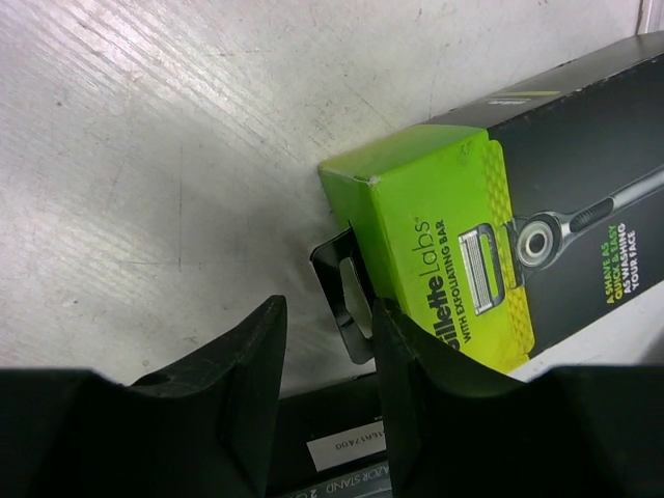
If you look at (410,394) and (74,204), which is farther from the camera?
(74,204)

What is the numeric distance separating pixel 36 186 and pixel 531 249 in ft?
0.584

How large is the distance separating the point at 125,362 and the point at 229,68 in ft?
0.403

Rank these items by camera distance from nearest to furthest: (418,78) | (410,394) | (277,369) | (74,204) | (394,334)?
(410,394), (394,334), (277,369), (74,204), (418,78)

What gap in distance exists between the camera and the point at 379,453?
152mm

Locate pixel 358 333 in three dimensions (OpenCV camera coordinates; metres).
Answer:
(0.011, 0.034, 0.160)

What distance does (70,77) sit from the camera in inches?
5.33

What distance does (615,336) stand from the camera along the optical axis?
26.8cm

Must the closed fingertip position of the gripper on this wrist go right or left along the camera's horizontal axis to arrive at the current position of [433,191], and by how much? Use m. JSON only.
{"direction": "right", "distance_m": 0.036}

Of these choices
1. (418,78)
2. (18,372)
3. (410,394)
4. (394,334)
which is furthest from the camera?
(418,78)

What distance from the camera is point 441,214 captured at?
0.134 m

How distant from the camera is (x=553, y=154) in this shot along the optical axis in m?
0.142

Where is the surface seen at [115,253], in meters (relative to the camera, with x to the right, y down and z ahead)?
(-0.081, 0.002, 0.154)

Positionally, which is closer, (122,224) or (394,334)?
(394,334)

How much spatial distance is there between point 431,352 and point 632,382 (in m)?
0.059

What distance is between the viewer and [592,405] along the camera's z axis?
0.104ft

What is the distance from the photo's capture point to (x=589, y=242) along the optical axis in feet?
0.522

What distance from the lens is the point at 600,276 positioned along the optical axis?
0.166m

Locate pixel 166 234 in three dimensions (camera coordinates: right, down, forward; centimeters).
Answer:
(-6.3, -0.5, 15.8)

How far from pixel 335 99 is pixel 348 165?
36 millimetres

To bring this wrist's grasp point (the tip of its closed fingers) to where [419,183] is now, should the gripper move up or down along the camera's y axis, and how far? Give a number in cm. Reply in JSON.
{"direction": "up", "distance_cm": 3.9}

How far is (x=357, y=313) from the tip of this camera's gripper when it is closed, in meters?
0.017

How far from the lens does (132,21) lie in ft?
0.450

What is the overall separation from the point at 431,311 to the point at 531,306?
4.6 centimetres

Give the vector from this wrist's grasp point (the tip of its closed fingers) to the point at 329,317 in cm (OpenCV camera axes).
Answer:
(0.3, 1.4, 4.2)

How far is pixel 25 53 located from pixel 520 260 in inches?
7.19
